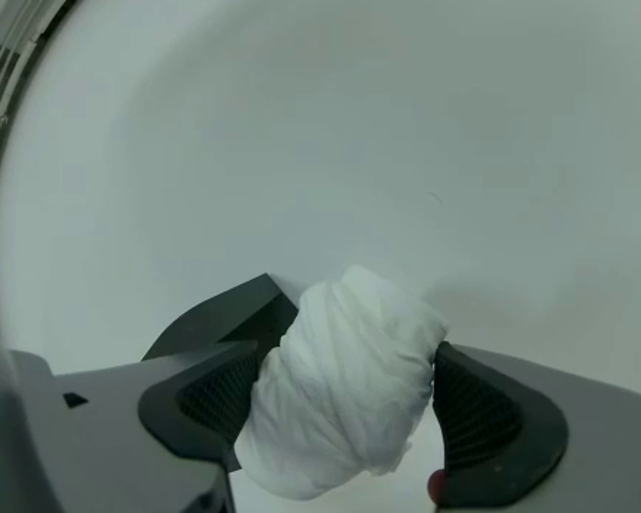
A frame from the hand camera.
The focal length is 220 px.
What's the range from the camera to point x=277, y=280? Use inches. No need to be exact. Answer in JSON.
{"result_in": 7}

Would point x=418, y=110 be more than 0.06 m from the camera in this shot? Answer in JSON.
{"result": true}

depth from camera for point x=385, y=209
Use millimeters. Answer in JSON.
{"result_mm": 153}

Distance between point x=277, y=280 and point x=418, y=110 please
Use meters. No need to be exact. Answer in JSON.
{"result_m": 0.17}

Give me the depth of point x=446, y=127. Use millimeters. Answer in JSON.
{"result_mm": 134}

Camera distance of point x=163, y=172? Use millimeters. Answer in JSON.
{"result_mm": 178}

